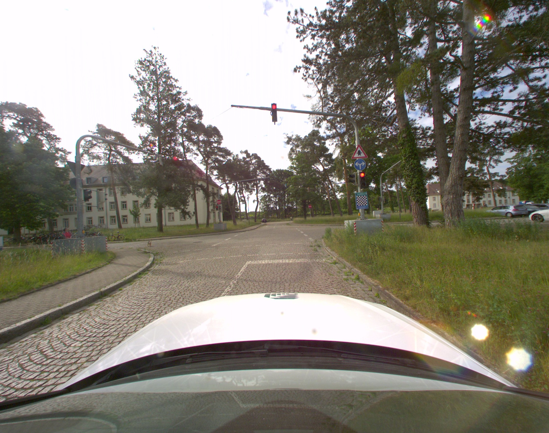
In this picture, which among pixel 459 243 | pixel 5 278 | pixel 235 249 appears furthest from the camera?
pixel 235 249

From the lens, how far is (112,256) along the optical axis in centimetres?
971

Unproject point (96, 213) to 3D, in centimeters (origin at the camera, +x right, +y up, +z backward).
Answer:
(-4554, 54, -5136)

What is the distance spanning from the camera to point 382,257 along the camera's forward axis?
209 inches

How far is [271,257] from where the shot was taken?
26.0 ft

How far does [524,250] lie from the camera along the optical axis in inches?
188

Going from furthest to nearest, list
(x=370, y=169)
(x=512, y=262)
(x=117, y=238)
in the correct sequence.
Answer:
(x=370, y=169)
(x=117, y=238)
(x=512, y=262)

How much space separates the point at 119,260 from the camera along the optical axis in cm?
914

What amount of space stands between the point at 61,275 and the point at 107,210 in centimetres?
5801

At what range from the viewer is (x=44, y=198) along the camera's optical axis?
2293 cm

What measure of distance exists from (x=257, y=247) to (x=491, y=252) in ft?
27.6

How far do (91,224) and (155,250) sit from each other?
5478 centimetres

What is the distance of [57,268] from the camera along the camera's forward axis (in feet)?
21.8

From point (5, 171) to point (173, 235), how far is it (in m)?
16.6

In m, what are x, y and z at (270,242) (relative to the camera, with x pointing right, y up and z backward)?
(-0.47, -1.60, -12.17)

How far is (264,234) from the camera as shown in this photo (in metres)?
18.3

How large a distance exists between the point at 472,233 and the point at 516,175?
11015 cm

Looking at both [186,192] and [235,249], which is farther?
[186,192]

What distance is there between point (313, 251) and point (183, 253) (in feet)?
22.8

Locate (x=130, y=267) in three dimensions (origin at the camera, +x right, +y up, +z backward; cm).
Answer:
(-543, -189, -754)

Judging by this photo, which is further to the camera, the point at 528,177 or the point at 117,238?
the point at 528,177

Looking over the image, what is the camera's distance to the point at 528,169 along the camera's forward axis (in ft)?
236

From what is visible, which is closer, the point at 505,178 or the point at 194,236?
the point at 194,236
